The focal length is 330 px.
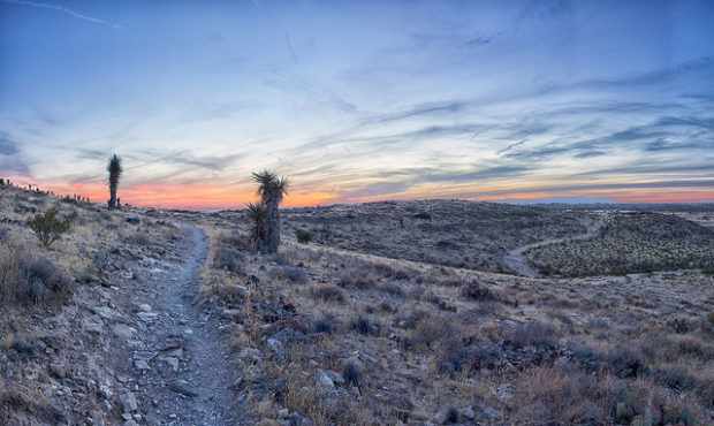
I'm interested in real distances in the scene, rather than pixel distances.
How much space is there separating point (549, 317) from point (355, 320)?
9785 millimetres

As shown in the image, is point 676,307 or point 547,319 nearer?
point 547,319

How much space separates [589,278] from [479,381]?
33.4m

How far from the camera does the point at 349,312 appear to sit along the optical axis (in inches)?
444

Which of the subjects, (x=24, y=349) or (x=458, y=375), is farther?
(x=458, y=375)

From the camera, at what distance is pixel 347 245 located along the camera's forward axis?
141ft

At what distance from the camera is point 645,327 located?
513 inches

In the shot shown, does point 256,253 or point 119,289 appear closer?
point 119,289

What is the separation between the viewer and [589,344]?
10.3 meters

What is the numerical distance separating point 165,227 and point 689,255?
6698cm

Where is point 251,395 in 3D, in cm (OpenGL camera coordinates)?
(-170, -295, -532)

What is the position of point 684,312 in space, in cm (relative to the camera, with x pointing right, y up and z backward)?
(1783, -542, -1792)

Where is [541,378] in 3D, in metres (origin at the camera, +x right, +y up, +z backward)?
(3.96, -3.54, -7.05)

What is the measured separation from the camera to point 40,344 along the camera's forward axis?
5059 millimetres

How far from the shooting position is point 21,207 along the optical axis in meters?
18.2

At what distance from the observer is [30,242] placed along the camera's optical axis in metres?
9.86

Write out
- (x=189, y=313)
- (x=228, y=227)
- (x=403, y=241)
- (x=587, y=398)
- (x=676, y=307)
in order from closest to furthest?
1. (x=587, y=398)
2. (x=189, y=313)
3. (x=676, y=307)
4. (x=228, y=227)
5. (x=403, y=241)

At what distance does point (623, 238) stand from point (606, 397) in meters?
69.2

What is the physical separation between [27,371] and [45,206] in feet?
76.9

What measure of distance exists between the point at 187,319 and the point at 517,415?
25.5 ft

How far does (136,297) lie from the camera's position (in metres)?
9.03

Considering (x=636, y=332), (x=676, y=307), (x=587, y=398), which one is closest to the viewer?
(x=587, y=398)

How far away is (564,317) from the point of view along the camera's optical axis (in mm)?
14211
